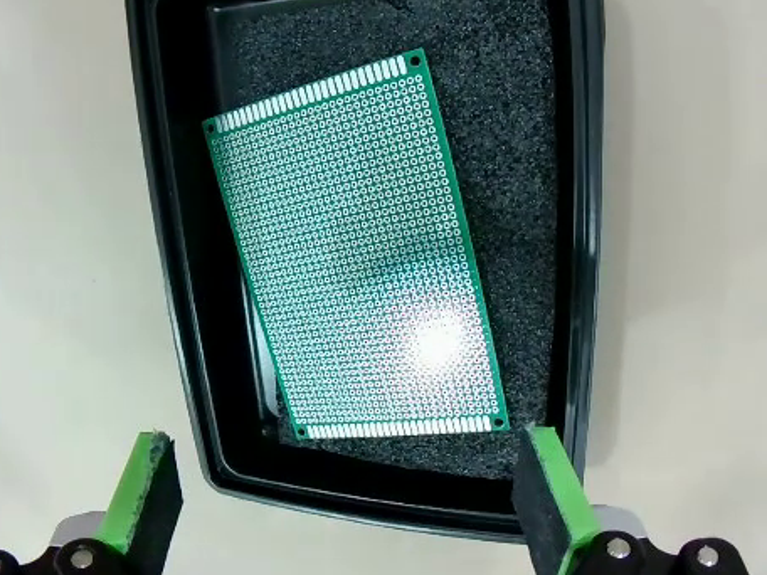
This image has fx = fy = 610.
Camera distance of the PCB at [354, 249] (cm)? 19.1 cm.
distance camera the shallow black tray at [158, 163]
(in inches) 7.4 in.
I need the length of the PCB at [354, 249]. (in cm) 12.2 cm.
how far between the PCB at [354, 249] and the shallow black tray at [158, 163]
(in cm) 6.9 cm.
